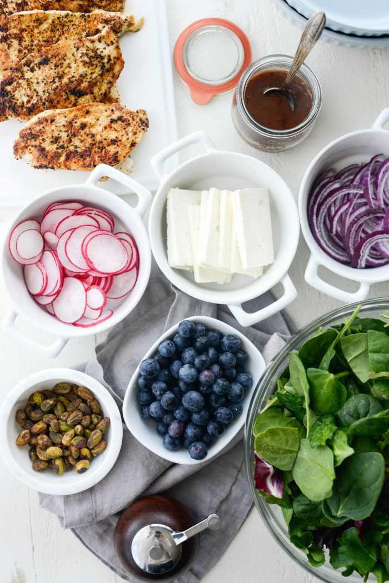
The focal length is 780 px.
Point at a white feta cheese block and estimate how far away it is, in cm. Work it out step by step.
Position in the image: (179, 227)
Edges: (178, 269), (180, 189)
Span in pixels = √((180 - 178)² + (269 - 189)²) = 80 px
Real span ≈ 6.3 cm
Distance from the camera = focal length × real span / span in pixels = 780 × 6.3 / 80 = 61.4 cm
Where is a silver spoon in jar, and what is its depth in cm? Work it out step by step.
Position in the image: (301, 54)
Edges: (282, 94), (322, 12)
Span in pixels = √((322 - 282)² + (94 - 12)²) = 91 px
Real span ≈ 6.5 cm
Distance from the camera = focal length × real span / span in pixels = 780 × 6.5 / 91 = 55.7 cm
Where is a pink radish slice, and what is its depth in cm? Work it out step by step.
Position in the image: (70, 300)
Edges: (66, 323), (75, 277)
Span in pixels = √((75 - 66)² + (323 - 277)²) = 47 px
Real span ≈ 3.7 cm
Distance from the camera = focal length × real span / span in pixels = 780 × 3.7 / 47 = 61.4 cm
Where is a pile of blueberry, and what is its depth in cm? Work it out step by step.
Position in the image: (193, 387)
Edges: (175, 449), (210, 329)
Span in pixels = √((210 - 175)² + (449 - 329)²) = 125 px
Real span ≈ 9.6 cm
Distance from the camera = focal length × real span / span in pixels = 780 × 9.6 / 125 = 59.9 cm
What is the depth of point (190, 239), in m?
0.62
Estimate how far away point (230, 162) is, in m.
0.63
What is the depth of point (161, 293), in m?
0.65
